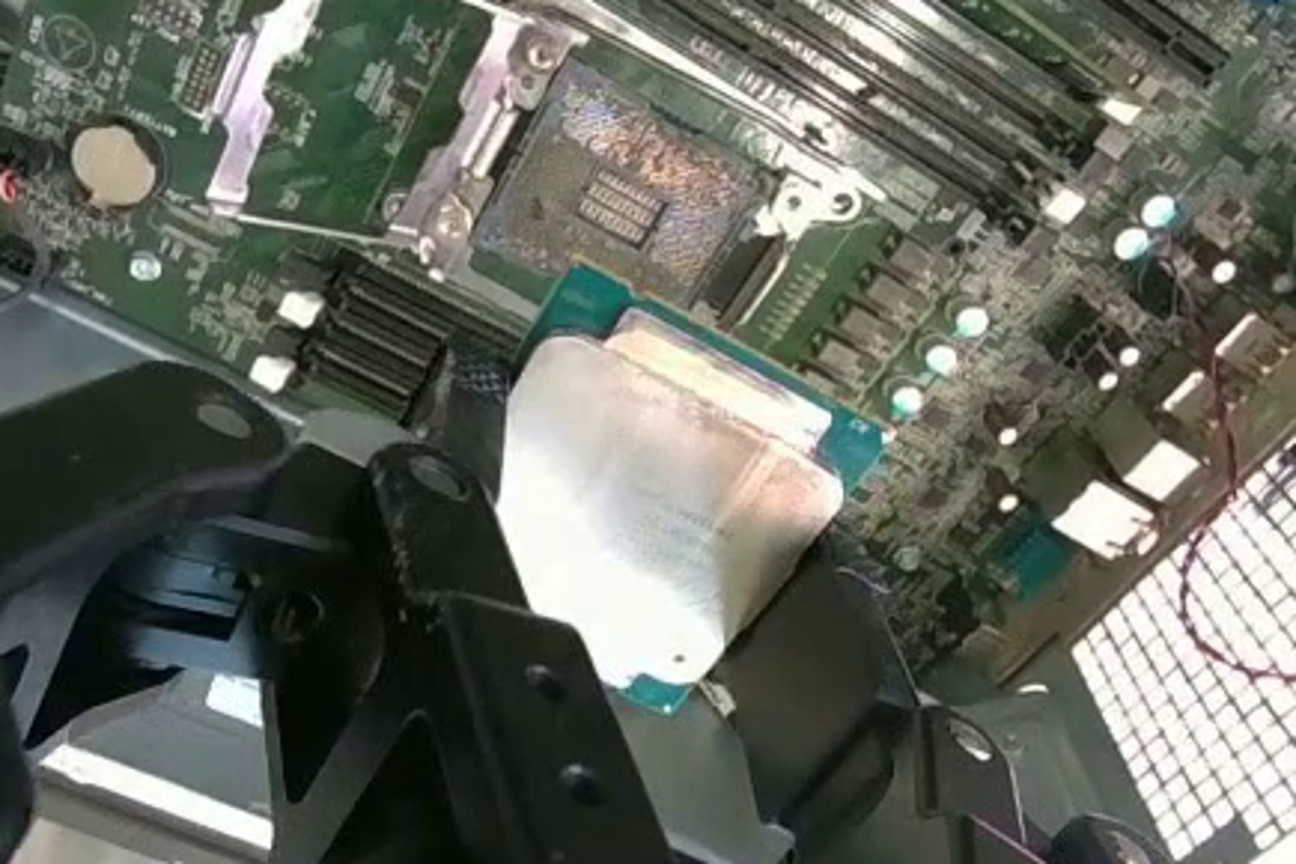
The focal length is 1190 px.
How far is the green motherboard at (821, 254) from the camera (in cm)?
30.0
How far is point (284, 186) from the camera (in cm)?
29.2
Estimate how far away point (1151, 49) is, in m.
0.262
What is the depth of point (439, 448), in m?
0.124
